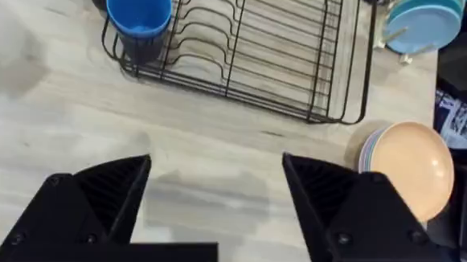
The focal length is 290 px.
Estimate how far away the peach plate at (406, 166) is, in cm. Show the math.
Physical size ≈ 17.3 cm
Edges: (382, 132), (449, 198)
Apparent size = sqrt((449 - 382)^2 + (198 - 132)^2) = 94 px
Depth = focal length * physical size / apparent size = 290 * 17.3 / 94 = 53.4 cm
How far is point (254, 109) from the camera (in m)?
0.519
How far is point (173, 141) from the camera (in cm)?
47.8
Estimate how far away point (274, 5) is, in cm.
55.5
